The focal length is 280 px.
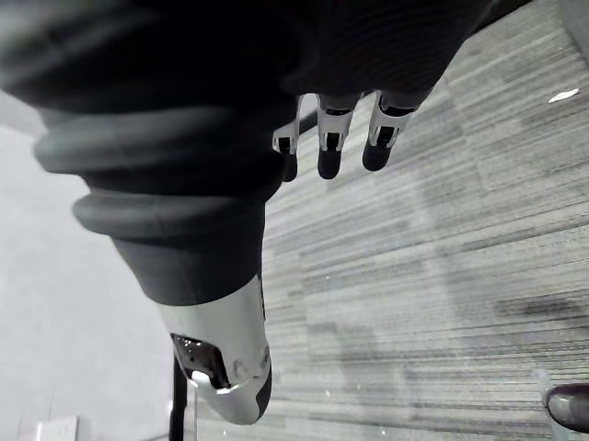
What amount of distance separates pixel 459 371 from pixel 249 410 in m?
0.615

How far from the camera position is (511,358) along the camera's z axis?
504 millimetres

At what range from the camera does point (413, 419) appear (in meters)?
0.576

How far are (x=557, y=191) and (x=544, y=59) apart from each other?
29.8 centimetres

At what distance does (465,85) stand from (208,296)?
0.827 metres

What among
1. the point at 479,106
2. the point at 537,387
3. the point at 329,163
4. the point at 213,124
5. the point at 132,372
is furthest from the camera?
the point at 132,372

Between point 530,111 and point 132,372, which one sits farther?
point 132,372

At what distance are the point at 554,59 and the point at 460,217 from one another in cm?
37.6

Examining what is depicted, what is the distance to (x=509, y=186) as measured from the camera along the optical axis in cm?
56.4

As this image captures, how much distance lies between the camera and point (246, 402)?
0.088 meters

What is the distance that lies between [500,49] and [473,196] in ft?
1.174

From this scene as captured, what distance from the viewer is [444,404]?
1.805 ft

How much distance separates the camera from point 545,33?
1.910 feet

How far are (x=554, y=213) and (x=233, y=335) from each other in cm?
67.5

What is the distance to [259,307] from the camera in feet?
0.270

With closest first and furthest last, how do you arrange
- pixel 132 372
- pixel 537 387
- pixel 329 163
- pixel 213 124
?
pixel 213 124 < pixel 329 163 < pixel 537 387 < pixel 132 372

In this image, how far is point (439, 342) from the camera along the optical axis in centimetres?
57.8

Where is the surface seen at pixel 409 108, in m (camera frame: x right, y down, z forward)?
(0.048, -0.049, 0.111)

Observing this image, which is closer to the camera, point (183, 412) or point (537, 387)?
point (537, 387)

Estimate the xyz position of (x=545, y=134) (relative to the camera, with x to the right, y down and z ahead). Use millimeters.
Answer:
(513, -192, 547)

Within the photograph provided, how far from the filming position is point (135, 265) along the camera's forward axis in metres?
0.065

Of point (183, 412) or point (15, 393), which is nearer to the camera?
point (15, 393)

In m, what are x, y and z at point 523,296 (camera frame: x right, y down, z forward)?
(0.436, 0.121, 0.512)
